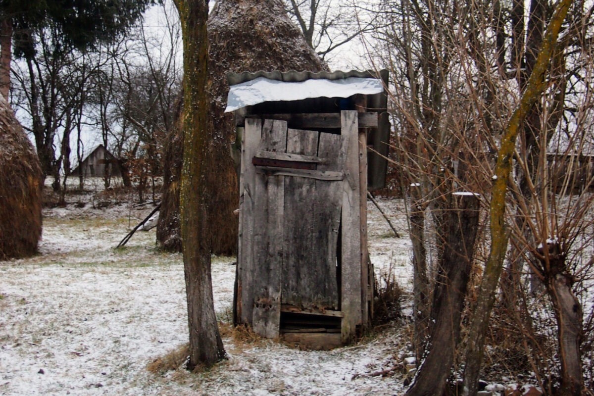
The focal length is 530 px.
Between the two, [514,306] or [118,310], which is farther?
[118,310]

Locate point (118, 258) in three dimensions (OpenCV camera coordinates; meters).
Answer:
(-3.58, 1.20, 10.58)

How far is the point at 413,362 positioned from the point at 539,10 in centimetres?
411

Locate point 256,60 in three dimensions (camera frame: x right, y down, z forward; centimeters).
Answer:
(-85, -289, 1108)

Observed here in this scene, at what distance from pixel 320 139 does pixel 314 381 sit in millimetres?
2330

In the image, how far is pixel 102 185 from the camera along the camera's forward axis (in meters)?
25.6

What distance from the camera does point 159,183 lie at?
2220 centimetres

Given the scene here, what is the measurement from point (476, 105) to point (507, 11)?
2.85m

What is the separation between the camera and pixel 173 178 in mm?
11406

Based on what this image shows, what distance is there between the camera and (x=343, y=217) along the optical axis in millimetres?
5387

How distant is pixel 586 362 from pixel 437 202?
1556 millimetres

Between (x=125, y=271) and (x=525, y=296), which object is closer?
(x=525, y=296)

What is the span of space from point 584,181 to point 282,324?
3.20 meters

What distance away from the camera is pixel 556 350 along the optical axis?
12.1 feet

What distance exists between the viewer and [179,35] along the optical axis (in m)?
25.9

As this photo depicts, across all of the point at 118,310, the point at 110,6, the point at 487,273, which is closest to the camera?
the point at 487,273

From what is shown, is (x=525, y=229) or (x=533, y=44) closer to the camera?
(x=525, y=229)

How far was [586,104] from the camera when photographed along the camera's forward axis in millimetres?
3162

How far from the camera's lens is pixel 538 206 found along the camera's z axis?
10.1ft

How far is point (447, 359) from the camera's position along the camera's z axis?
3.45m

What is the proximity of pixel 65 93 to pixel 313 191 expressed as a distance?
21.7 metres

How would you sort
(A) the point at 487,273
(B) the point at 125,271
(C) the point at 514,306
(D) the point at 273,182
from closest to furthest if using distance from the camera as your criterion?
(A) the point at 487,273
(C) the point at 514,306
(D) the point at 273,182
(B) the point at 125,271

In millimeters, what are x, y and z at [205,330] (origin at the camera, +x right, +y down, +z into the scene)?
(-798, 1161, 4617)
